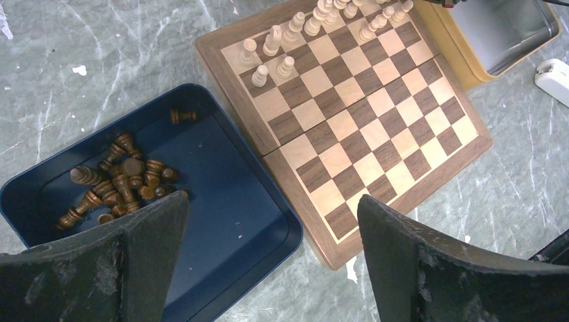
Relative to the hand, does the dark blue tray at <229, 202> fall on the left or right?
Left.
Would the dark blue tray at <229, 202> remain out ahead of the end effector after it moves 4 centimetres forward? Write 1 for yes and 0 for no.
1
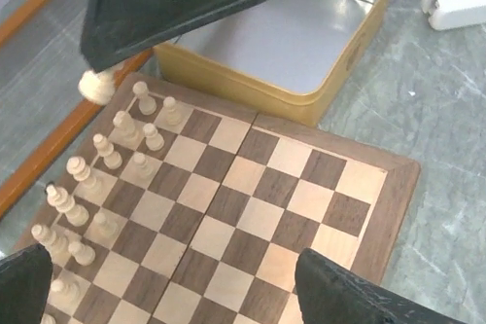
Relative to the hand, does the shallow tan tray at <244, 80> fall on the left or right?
Right.
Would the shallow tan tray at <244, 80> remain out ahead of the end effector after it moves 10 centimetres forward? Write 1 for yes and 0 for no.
1
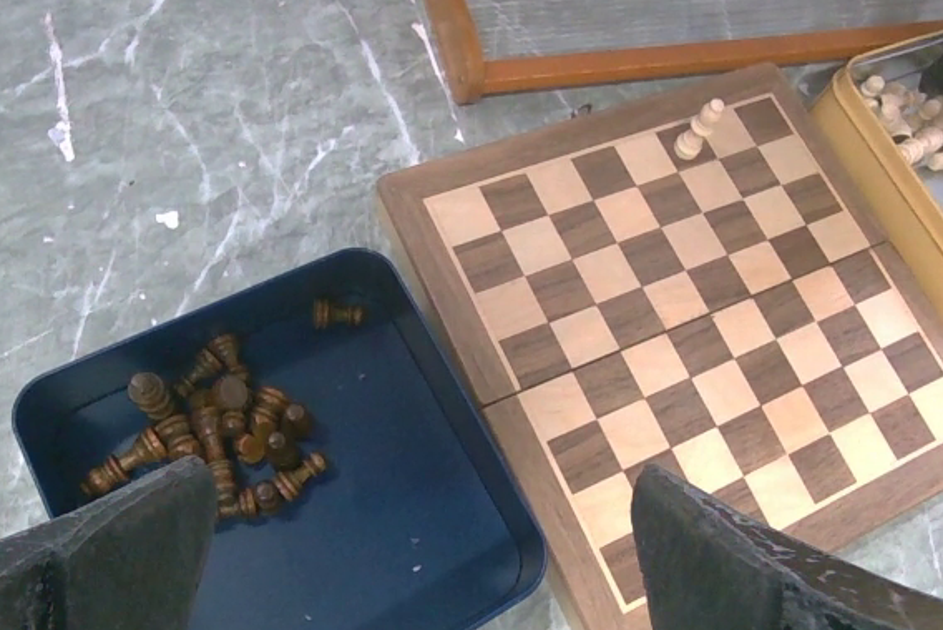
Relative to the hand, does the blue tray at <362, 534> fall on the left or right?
Left.
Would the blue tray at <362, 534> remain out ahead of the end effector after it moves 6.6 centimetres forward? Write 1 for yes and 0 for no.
1
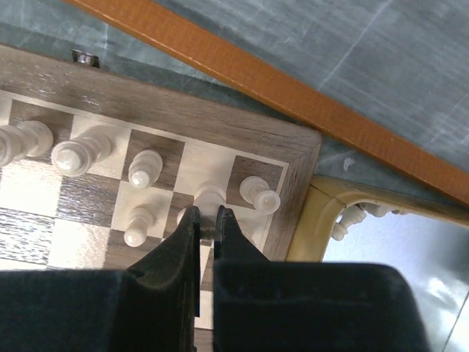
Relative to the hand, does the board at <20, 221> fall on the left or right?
Left.
